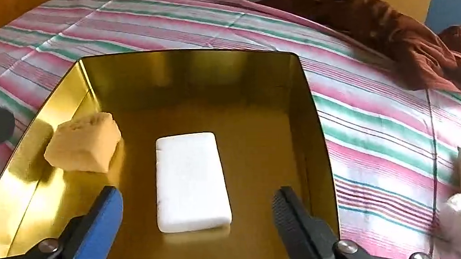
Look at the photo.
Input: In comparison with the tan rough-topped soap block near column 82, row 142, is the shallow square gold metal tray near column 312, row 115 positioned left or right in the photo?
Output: right
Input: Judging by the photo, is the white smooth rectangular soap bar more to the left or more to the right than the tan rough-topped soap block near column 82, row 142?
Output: right
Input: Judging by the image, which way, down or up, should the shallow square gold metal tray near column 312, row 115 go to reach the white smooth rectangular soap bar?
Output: down
